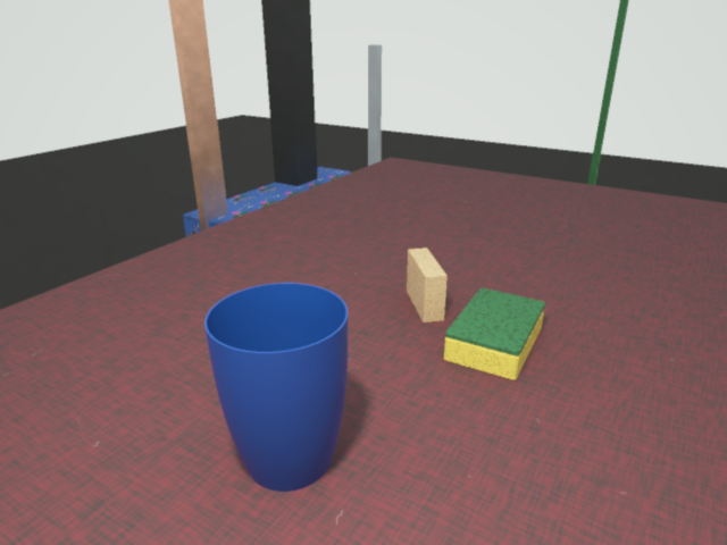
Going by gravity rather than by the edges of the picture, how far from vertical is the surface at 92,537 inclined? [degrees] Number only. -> 90
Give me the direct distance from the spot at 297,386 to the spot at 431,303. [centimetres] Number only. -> 28.0
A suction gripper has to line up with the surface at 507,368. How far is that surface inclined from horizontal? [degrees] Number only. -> 90
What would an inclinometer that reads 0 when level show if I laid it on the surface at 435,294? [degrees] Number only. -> 90
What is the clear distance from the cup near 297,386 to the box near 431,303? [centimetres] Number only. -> 19.1
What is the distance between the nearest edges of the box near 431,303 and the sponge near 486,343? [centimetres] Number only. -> 2.7
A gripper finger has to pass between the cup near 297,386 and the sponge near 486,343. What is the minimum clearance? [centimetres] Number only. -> 14.5
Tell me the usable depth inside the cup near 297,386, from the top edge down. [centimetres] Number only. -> 12.2
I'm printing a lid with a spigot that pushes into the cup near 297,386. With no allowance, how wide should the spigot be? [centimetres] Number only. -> 9.0
